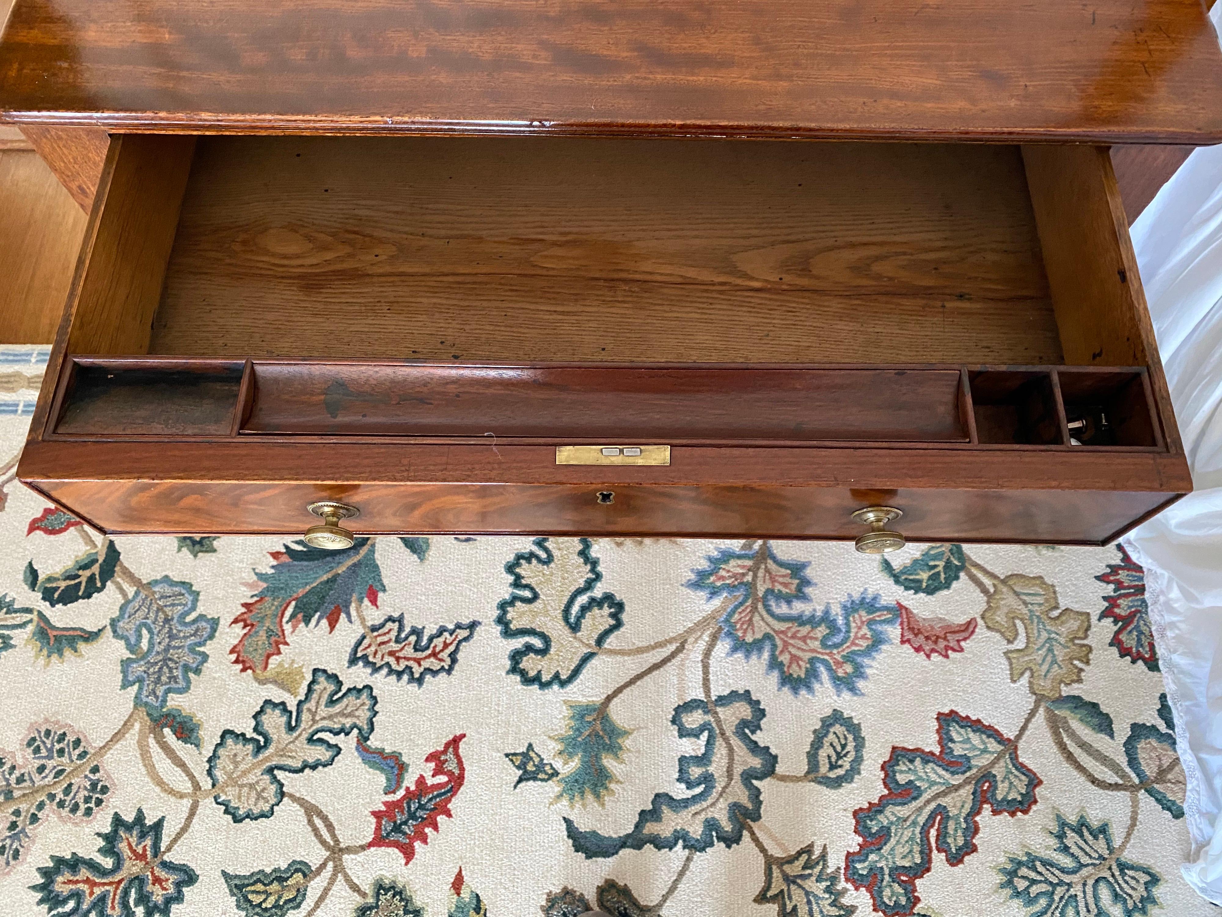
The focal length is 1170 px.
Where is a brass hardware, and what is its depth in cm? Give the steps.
Pixel: (612, 455)
Opposite edges: (556, 455), (670, 455)
Apparent span = 670 − 556 = 114 px
True span ≈ 7.6 cm
Distance = focal length × true span / apparent span = 1170 × 7.6 / 114 = 78.0 cm
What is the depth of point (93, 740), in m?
0.972
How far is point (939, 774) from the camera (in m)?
0.956
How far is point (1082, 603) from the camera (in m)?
1.004
